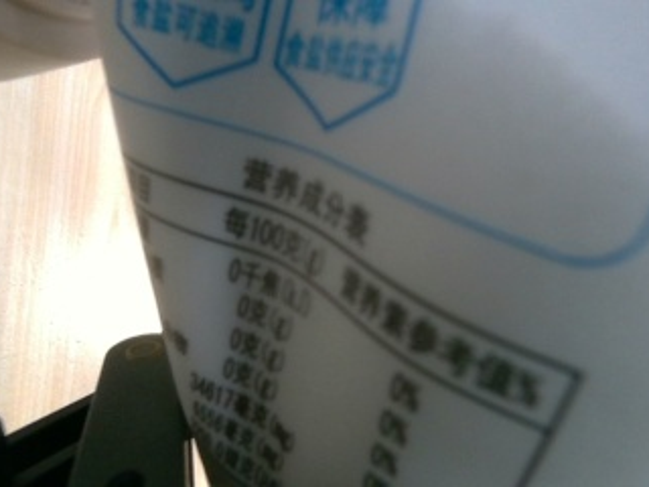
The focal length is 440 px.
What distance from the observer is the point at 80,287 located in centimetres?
17.0

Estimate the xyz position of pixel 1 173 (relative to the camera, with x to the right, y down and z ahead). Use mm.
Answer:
(-107, -23, 139)

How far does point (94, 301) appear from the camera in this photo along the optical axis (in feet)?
0.583

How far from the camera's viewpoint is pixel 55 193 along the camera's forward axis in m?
0.163

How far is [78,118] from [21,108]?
29mm

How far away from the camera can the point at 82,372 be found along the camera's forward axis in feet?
0.545

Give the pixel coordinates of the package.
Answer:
(445, 232)

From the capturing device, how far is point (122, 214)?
20.4 centimetres

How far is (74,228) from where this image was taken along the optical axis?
0.170 m

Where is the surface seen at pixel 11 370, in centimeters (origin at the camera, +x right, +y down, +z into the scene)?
(-10.1, 4.1, 13.6)

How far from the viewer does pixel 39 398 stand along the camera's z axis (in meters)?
0.145

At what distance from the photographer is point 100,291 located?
182 mm

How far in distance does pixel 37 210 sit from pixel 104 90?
0.243 feet
